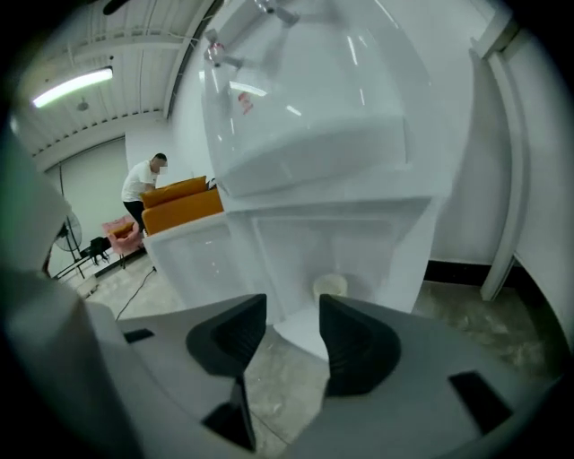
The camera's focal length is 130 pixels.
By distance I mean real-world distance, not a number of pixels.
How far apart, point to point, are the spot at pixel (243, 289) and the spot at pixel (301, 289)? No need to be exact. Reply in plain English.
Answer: Around 16 cm.
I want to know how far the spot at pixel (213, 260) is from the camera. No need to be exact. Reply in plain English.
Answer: 32 cm or so.
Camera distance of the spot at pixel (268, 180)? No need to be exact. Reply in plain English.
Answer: Looks like 13 cm.
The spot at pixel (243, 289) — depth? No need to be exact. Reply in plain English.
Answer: The depth is 34 cm.
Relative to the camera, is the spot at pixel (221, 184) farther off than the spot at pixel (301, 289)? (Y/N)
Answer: N.
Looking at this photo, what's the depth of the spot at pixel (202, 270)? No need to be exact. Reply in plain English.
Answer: Roughly 32 cm.
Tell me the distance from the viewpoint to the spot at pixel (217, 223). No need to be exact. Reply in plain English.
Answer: It's 27 cm away.
